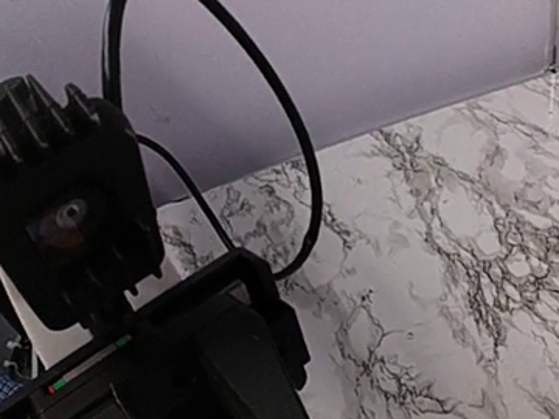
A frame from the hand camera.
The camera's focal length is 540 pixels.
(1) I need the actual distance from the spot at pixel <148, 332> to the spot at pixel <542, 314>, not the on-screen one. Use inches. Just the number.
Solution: 15.6
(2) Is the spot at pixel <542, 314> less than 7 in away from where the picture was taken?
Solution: No
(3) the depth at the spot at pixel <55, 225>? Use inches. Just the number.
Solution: 3.9
